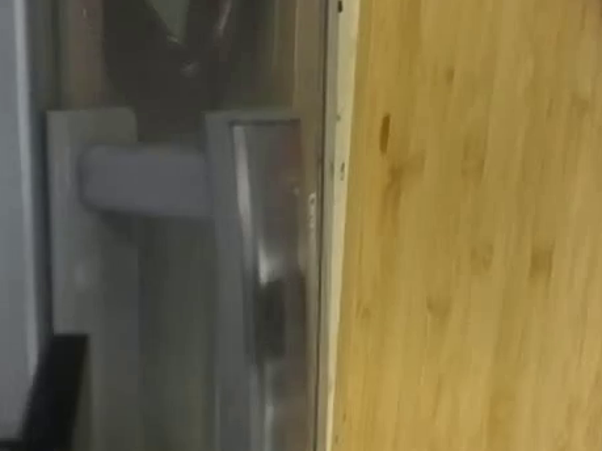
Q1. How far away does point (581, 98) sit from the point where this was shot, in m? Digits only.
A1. 0.403

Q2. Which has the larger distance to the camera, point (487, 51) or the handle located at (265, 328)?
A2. point (487, 51)

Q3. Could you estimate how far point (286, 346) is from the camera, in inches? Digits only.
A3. 7.0

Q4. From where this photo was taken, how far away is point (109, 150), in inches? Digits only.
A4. 7.4

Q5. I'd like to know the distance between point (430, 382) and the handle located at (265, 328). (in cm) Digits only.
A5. 27.1

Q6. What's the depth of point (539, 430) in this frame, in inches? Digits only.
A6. 16.7

